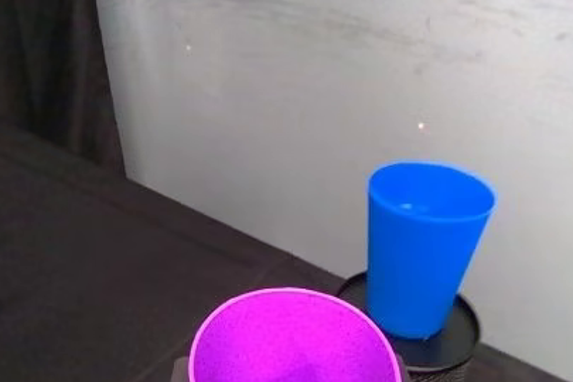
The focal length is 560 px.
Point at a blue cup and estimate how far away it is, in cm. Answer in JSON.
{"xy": [439, 227], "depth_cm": 25.8}
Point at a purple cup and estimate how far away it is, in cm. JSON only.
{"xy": [294, 375], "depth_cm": 16.9}
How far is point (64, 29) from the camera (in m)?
0.88
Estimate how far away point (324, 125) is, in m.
0.81
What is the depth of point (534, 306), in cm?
72.1
